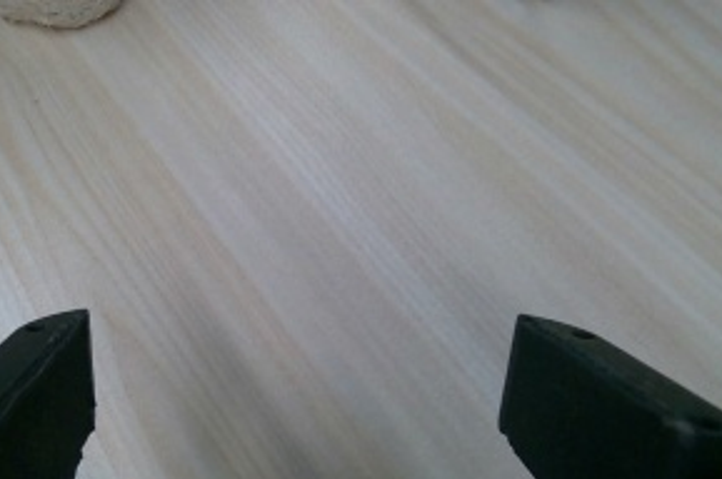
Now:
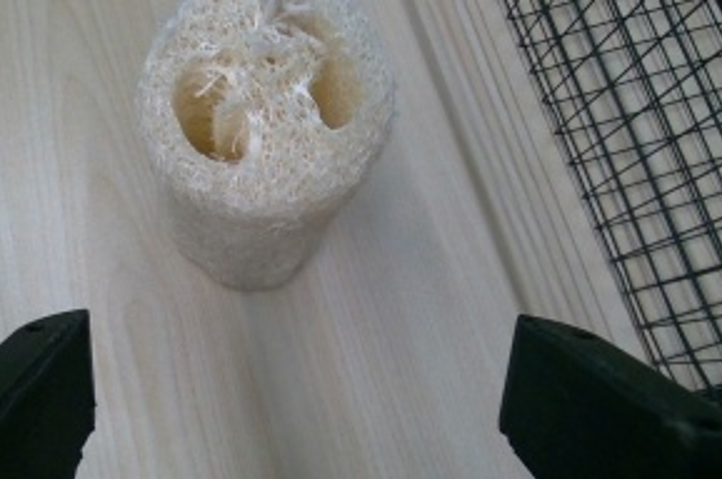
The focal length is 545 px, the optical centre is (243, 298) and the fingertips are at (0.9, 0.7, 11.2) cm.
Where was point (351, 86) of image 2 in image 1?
out of view
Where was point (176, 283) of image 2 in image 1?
[10, 49]
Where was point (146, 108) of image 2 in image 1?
out of view
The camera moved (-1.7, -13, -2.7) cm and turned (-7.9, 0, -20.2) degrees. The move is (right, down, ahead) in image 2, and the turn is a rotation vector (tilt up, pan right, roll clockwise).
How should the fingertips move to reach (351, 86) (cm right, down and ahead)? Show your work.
In image 1: out of view, so can't triangulate
Estimated depth ≈ 12.8 cm
Right of the camera = (x - centre x) · depth / focal length = (351 - 243) · 12.8 / 545 = 2.5 cm
Down from the camera = (y - centre y) · depth / focal length = (86 - 298) · 12.8 / 545 = -5.0 cm
From the fingertips = (right, down, depth) - fingertips = (2.5, -5.0, 12.8) - (0.9, 0.7, 11.2) = (1.6, -5.7, 1.6) cm
Between the fingers? no
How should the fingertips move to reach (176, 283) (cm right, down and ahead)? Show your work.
In image 1: (10, 49)
Lens distortion: small
With the camera's turn undone = (10, 49) rotated by (7.9, 0, 20.2) degrees = (113, -121)
Parallax in y = -121 - 283 = -404 px
Pixels from centre = -121 - 298 = -419 px
Depth = (focal length · move down - pixels from centre · move ahead) / parallax = (545 · (-13) - (-419) · (-2.7)) / (-404) = (-7085 - 1131.3) / (-404) = -8216.3 / (-404) = 20.3 cm
Right of the camera = (x - centre x) · depth / focal length = (176 - 243) · 20.3 / 545 = -2.5 cm
Down from the camera = (y - centre y) · depth / focal length = (283 - 298) · 20.3 / 545 = -0.6 cm
From the fingertips = (right, down, depth) - fingertips = (-2.5, -0.6, 20.3) - (0.9, 0.7, 11.2) = (-3.4, -1.3, 9.1) cm
Between the fingers? no
